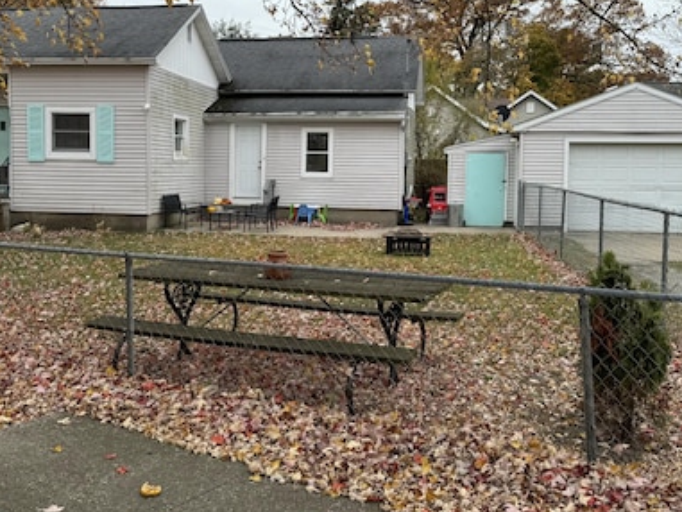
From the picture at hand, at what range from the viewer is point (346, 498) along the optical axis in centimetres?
380

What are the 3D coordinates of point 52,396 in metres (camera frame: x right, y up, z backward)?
(-2.11, -1.02, -5.31)

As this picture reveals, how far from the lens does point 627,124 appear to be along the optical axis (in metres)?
16.9

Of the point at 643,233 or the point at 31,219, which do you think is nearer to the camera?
the point at 643,233

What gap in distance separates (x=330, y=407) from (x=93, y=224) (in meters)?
12.2

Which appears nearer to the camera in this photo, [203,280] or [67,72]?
[203,280]

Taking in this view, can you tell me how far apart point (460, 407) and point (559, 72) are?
3267 centimetres

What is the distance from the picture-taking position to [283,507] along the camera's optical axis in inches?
145

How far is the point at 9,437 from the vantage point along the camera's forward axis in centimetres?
451

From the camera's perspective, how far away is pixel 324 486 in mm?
3916

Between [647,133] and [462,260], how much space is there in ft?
24.0

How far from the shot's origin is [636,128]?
16868mm

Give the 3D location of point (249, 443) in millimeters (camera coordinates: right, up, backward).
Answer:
(-556, -1126, -4451)

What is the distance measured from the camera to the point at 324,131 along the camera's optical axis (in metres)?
18.6

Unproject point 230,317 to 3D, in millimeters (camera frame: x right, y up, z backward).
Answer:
(-1244, -679, -8093)

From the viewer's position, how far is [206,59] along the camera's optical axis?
19.0 meters

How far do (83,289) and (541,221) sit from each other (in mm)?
8887

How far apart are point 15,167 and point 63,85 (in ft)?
7.17

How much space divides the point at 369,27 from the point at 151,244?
858 cm

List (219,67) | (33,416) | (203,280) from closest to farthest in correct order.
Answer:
(33,416) < (203,280) < (219,67)

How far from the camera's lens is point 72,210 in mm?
16013

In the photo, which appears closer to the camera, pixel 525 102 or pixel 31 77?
pixel 31 77

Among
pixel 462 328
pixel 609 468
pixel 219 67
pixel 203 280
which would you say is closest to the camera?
pixel 609 468
